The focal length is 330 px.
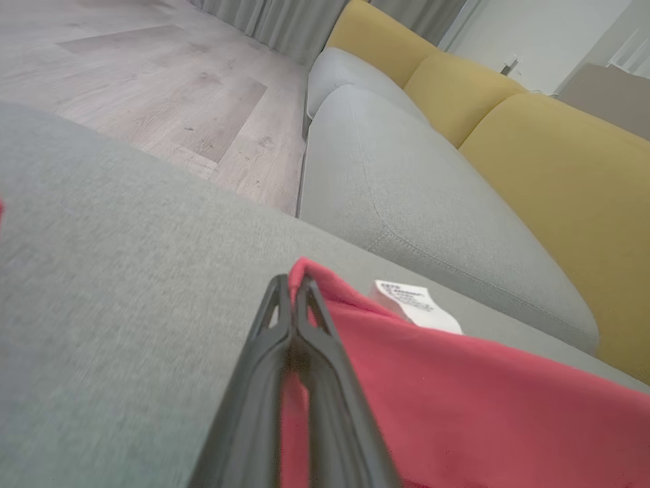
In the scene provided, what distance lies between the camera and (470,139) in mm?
1466

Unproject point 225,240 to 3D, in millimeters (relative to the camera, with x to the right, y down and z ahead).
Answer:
(-71, -2, 229)

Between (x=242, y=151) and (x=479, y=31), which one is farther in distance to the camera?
(x=479, y=31)

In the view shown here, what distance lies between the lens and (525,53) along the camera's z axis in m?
1.91

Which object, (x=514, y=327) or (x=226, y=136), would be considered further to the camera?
(x=226, y=136)

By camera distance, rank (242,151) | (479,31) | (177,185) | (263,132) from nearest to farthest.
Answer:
1. (177,185)
2. (242,151)
3. (263,132)
4. (479,31)

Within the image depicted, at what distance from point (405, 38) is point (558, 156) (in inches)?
68.91

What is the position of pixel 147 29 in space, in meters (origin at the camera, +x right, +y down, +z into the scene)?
(-0.953, -1.164, 1.715)

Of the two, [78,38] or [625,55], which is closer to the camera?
[78,38]

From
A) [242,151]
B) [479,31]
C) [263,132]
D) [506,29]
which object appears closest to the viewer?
[242,151]

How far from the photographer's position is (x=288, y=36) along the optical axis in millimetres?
3037

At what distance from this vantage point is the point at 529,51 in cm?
190.1

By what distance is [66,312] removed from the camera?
13.4 centimetres

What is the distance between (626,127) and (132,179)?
1.58 m

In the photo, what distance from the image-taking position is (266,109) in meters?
1.68

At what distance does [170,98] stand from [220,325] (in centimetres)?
133.2

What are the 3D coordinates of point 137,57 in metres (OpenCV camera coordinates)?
(-0.804, -0.805, 1.357)

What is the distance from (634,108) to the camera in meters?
1.23

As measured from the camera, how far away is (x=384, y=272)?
0.32 meters

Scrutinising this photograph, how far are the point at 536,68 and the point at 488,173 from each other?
95.6 centimetres

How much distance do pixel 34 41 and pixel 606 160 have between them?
1.77 metres

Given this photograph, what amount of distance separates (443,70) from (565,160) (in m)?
1.24

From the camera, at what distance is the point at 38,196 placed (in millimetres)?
175
